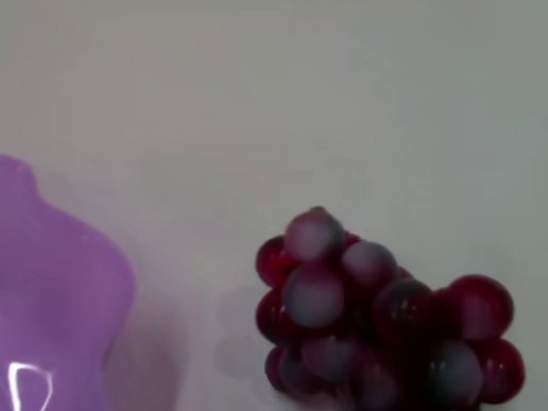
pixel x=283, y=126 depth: 303 millimetres.
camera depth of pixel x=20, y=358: 246 millimetres.
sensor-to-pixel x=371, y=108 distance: 301 millimetres.
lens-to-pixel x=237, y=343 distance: 240 millimetres.
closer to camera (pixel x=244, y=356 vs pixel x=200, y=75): Pixel x=244, y=356.
